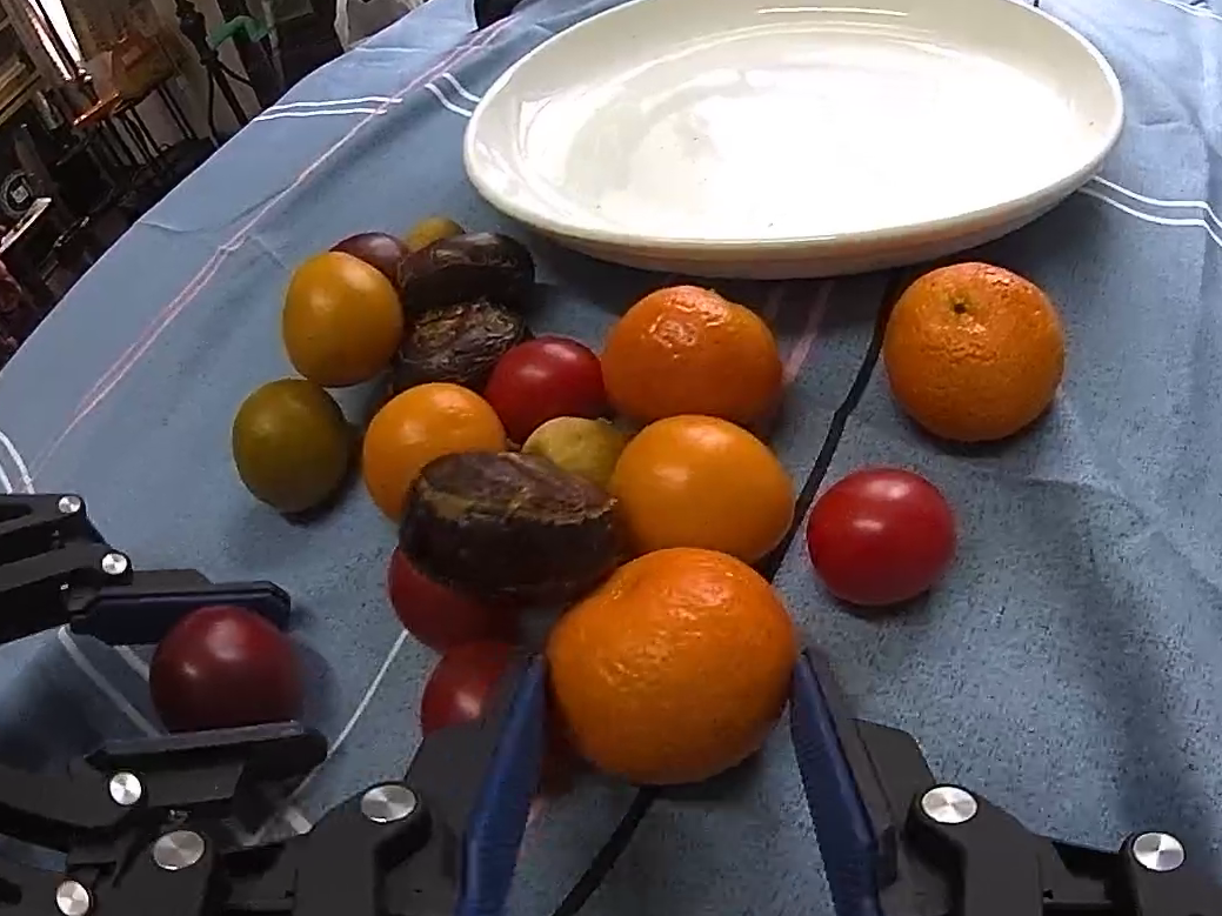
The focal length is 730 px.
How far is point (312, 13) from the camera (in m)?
1.247
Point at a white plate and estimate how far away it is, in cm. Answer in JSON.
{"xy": [781, 121], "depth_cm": 26.3}
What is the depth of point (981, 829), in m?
0.071
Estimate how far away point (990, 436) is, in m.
0.155
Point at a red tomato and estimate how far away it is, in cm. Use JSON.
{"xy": [879, 535], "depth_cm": 13.4}
